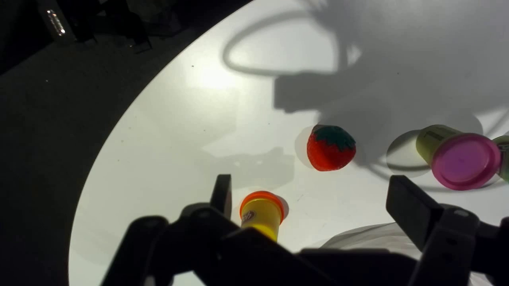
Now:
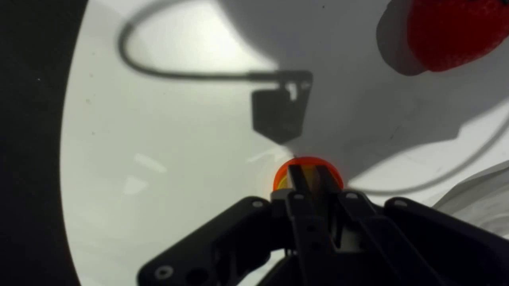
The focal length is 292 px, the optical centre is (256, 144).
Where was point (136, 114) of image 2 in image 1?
[151, 156]
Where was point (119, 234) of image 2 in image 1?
[114, 230]
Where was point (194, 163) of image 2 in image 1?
[178, 192]
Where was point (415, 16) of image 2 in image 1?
[307, 144]
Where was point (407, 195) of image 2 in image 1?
[305, 237]
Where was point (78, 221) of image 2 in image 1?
[88, 215]
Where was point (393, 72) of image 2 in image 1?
[301, 165]
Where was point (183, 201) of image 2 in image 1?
[165, 215]
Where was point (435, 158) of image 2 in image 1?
[321, 217]
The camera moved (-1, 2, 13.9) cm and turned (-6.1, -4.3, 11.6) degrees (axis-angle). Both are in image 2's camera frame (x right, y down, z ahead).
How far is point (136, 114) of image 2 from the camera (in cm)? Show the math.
Match in image 1: (151, 156)
Lens distortion: small
With the camera's turn undone = (151, 156) rotated by (6.1, 4.3, -11.6) degrees = (177, 143)
Parallax in x = 177 - 136 = 41 px
Pixels from centre = 177 - 256 = -79 px
Depth = (focal length × move right - pixels from centre × move ahead) / parallax = (292 × (-1) - (-79) × 13.9) / 41 = (-292 - (-1098.1)) / 41 = 806.1 / 41 = 19.7 cm
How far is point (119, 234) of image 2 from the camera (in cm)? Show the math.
Match in image 1: (114, 230)
Lens distortion: small
With the camera's turn undone = (114, 230) rotated by (6.1, 4.3, -11.6) degrees = (159, 218)
Parallax in x = 159 - 119 = 40 px
Pixels from centre = 159 - 256 = -97 px
Depth = (focal length × move right - pixels from centre × move ahead) / parallax = (292 × (-1) - (-97) × 13.9) / 40 = (-292 - (-1348.3)) / 40 = 1056.3 / 40 = 26.4 cm
